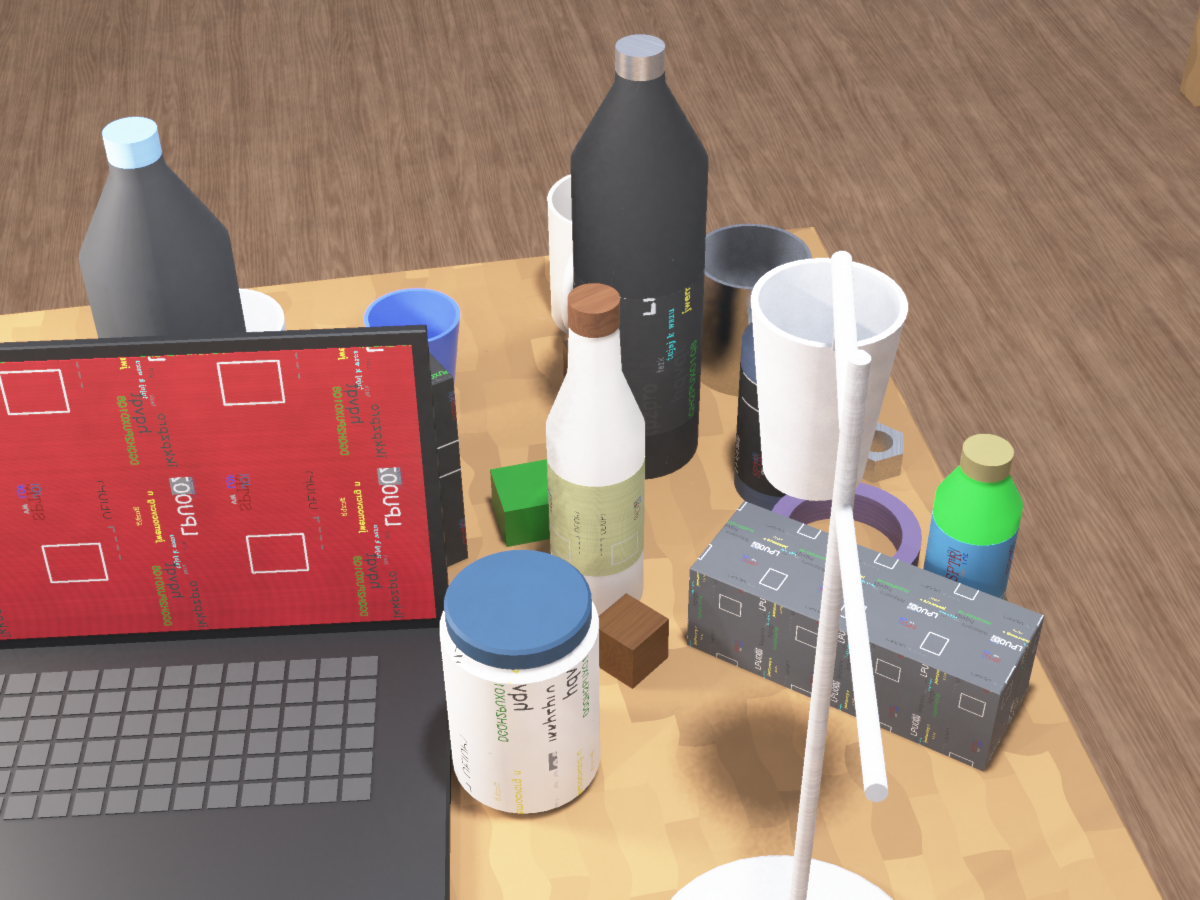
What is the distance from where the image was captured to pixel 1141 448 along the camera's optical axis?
2383 millimetres

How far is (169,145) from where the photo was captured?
306.6 cm

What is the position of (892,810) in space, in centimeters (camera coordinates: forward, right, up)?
(95.8, 16.8, -20.7)

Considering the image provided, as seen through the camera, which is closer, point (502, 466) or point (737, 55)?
point (502, 466)

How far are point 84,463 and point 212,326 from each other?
10.9 cm

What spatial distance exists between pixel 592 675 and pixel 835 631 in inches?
9.83

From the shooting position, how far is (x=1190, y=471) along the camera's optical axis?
7.691 feet

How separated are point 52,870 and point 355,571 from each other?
24.2cm

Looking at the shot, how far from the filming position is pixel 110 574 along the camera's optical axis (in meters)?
1.02

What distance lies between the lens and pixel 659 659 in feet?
3.42

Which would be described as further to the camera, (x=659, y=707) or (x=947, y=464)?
(x=947, y=464)

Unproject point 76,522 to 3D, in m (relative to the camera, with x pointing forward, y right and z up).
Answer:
(0.993, -0.311, -0.043)

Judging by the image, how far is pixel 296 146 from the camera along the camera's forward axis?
3.06 m

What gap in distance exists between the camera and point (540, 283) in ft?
4.49

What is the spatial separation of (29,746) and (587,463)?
14.48 inches

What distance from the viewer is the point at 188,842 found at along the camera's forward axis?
931mm

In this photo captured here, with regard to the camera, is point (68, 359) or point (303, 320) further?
point (303, 320)
